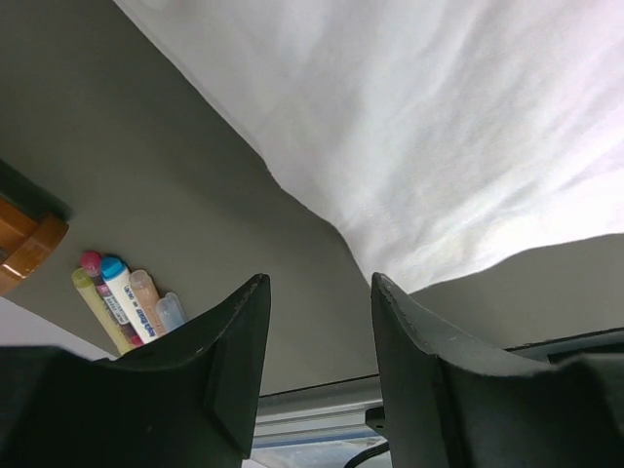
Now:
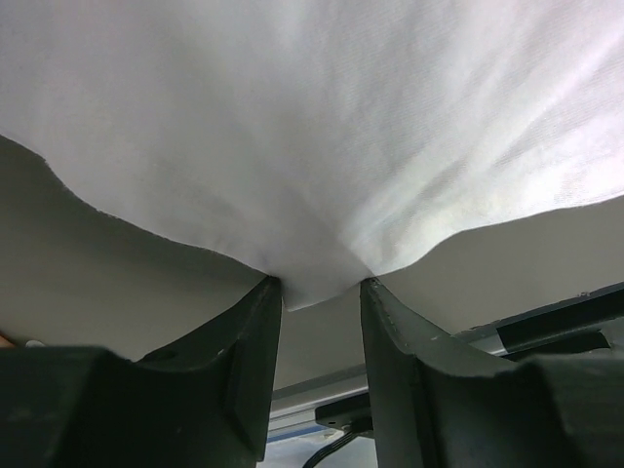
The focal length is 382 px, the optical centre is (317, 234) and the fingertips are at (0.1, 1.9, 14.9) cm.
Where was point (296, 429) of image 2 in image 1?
[341, 432]
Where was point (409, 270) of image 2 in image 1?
[481, 275]
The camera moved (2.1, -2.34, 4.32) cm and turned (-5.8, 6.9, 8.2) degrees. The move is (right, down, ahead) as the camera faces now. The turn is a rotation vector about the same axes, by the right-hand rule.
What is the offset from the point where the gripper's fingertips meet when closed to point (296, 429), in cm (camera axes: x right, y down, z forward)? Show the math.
Same point in image 1: (341, 432)
Lens distortion: small
Without the rotation = (341, 432) rotated by (5.8, -6.9, -8.2) degrees = (319, 383)
Shift in y = 383 - 429 = -46 px
Pixels from centre = 383 - 234 = 149 px
Depth = (focal length * move down - pixels from centre * move ahead) / shift = (382 * (-2.34) - 149 * 4.32) / (-46) = (-893.88 - 643.68) / (-46) = -1537.56 / (-46) = 33.4 cm
Right of the camera = (x - centre x) * depth / focal length = (296 - 317) * 33.4 / 382 = -1.8 cm
Down from the camera = (y - centre y) * depth / focal length = (429 - 234) * 33.4 / 382 = 17.0 cm
From the fingertips = (right, down, depth) - fingertips = (-1.8, 17.0, 33.4) - (0.1, 1.9, 14.9) = (-1.9, 15.1, 18.5) cm
Between the fingers? no
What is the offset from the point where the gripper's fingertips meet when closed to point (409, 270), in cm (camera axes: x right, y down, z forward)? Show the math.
Same point in image 1: (481, 275)
Lens distortion: small
Without the rotation = (481, 275) rotated by (5.8, -6.9, -8.2) degrees = (430, 216)
Shift in y = 216 - 270 = -54 px
Pixels from centre = 216 - 234 = -18 px
Depth = (focal length * move down - pixels from centre * move ahead) / shift = (382 * (-2.34) - (-18) * 4.32) / (-54) = (-893.88 - (-77.76)) / (-54) = -816.12 / (-54) = 15.1 cm
Right of the camera = (x - centre x) * depth / focal length = (409 - 317) * 15.1 / 382 = 3.6 cm
Down from the camera = (y - centre y) * depth / focal length = (270 - 234) * 15.1 / 382 = 1.4 cm
From the fingertips = (right, down, depth) - fingertips = (3.6, 1.4, 15.1) - (0.1, 1.9, 14.9) = (3.5, -0.5, 0.2) cm
Between the fingers? maybe
